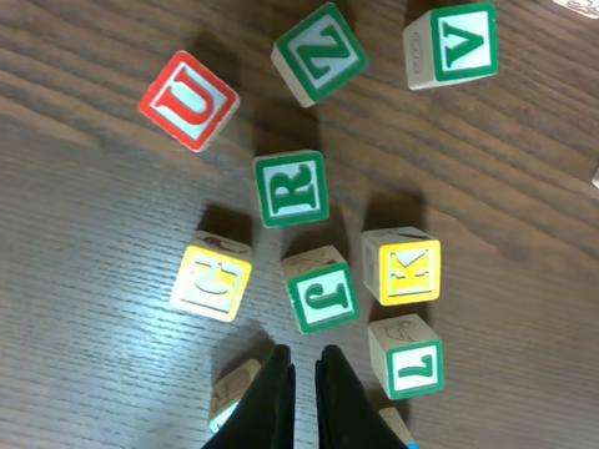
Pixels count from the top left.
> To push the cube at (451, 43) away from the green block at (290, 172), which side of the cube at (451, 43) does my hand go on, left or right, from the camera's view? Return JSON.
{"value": "left"}
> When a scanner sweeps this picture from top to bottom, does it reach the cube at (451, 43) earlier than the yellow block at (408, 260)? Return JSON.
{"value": "yes"}
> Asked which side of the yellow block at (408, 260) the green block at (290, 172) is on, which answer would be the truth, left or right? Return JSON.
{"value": "left"}
